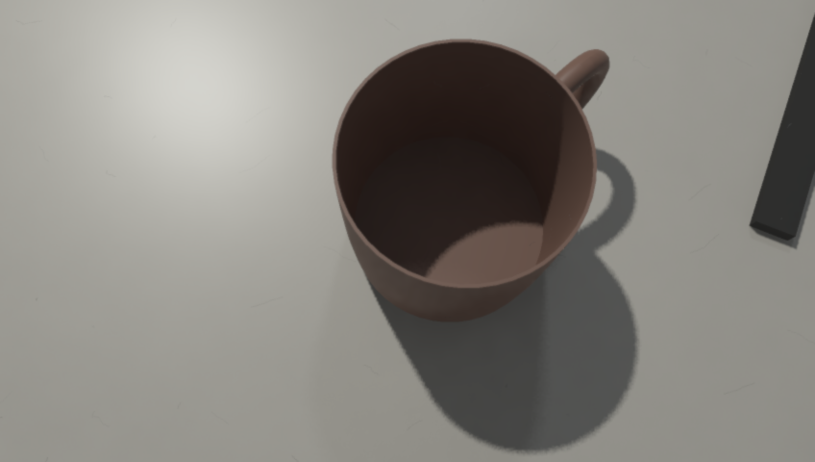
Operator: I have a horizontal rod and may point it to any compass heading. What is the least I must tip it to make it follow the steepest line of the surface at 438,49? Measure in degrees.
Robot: 90 deg.
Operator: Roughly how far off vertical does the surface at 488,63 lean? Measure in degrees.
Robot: 0 deg.
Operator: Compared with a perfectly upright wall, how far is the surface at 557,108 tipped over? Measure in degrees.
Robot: 0 deg.
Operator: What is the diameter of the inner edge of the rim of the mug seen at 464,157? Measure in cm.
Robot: 9.2 cm.
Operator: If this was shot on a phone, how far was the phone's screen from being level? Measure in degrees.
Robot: 16 deg.
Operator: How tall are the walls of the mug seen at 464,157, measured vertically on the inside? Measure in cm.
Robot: 8.6 cm.
